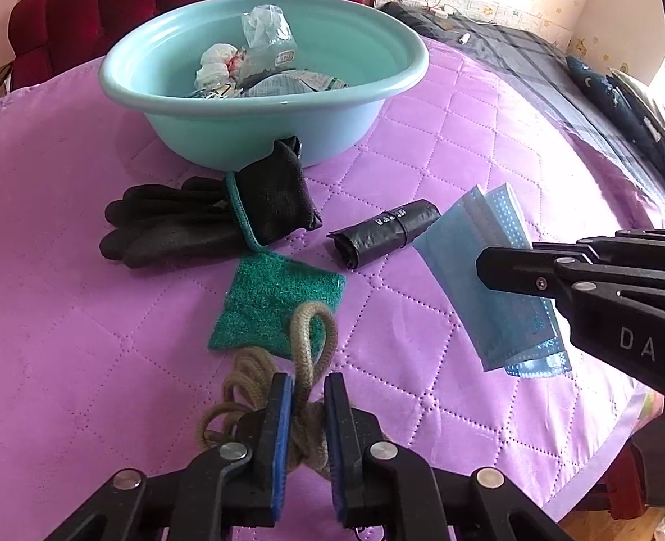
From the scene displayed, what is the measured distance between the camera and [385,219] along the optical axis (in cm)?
22.7

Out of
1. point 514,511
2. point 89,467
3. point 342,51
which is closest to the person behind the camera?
point 514,511

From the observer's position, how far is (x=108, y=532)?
4.2cm

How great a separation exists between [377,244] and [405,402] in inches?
3.90

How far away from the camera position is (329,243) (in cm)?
24.3

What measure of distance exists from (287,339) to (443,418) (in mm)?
107

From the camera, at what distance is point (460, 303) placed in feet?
0.549

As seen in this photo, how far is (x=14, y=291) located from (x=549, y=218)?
467 mm

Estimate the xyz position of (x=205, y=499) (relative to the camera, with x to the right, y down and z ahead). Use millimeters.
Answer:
(-26, 48, 57)

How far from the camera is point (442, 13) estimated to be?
1130mm

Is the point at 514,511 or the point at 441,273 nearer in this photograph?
the point at 514,511

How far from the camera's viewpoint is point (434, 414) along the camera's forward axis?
19.0cm

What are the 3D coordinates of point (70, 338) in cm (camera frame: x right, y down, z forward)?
(-17.4, 4.3, 17.9)

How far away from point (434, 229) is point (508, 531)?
0.140 m

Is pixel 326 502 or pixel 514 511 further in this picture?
pixel 326 502

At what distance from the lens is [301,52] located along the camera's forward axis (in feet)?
1.102

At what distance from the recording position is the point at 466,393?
198 mm

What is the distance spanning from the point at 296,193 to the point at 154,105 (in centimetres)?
10.1

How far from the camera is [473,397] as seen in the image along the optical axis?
197 millimetres

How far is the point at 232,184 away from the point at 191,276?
67 mm

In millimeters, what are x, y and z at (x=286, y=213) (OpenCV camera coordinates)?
(-28, -34, 206)

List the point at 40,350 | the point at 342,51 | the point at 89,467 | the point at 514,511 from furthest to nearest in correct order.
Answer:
the point at 342,51 > the point at 40,350 > the point at 89,467 > the point at 514,511

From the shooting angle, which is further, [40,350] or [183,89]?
[183,89]
